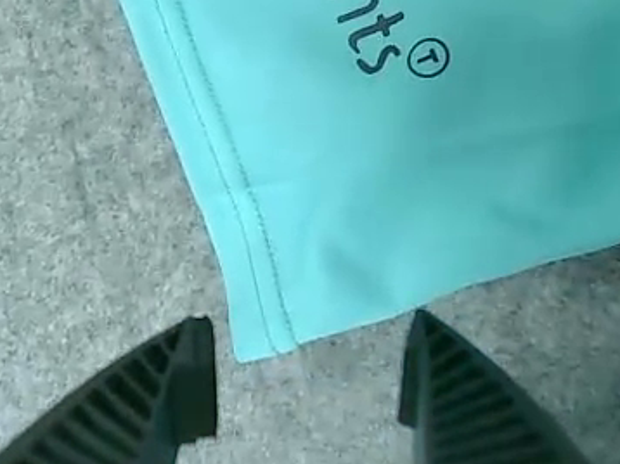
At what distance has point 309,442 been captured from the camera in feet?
0.778

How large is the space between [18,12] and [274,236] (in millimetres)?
102

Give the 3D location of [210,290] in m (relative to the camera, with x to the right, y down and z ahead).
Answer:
(-0.030, 0.018, 0.238)

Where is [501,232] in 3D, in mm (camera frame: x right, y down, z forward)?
(53, 0, 223)

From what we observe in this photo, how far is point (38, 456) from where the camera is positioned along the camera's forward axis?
9.7 centimetres

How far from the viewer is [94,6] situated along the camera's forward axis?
0.742 feet

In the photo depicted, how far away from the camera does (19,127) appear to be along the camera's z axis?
23.5 centimetres

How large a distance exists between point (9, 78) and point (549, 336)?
177mm

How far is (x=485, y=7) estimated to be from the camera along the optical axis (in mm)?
215

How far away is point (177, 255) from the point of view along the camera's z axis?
0.237 metres

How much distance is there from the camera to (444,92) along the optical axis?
21.9 cm

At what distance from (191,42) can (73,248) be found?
7.4 centimetres

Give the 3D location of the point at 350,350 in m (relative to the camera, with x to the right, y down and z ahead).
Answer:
(0.012, 0.034, 0.233)

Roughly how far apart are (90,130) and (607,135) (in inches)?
5.79

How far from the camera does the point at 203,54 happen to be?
0.724 ft

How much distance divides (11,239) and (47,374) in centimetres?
4.4

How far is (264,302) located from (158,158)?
5.3 cm

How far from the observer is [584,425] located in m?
0.238
